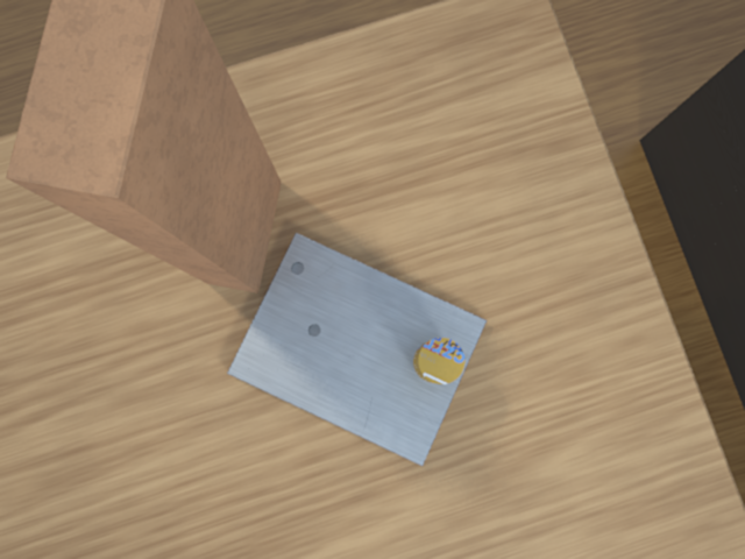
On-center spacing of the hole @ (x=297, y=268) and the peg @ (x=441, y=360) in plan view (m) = 0.093
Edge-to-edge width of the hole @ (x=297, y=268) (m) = 0.007
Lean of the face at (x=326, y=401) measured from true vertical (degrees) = 90
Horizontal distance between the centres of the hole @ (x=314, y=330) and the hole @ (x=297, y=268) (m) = 0.036
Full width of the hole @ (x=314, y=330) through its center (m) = 0.007
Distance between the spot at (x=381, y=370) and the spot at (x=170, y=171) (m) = 0.200
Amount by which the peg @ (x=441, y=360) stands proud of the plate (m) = 0.044
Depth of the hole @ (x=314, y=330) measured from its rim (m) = 0.006
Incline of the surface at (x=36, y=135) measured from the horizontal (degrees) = 0
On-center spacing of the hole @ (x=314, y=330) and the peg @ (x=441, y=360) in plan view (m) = 0.069
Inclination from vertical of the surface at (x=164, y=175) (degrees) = 0
